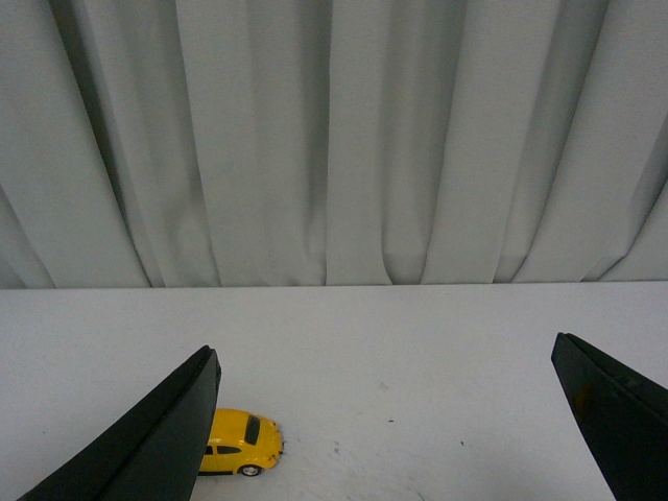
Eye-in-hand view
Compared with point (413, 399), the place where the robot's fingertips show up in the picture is higher.
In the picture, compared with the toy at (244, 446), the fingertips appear higher.
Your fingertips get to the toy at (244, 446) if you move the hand 0.078 metres left, 0.218 metres down and 0.127 metres forward.
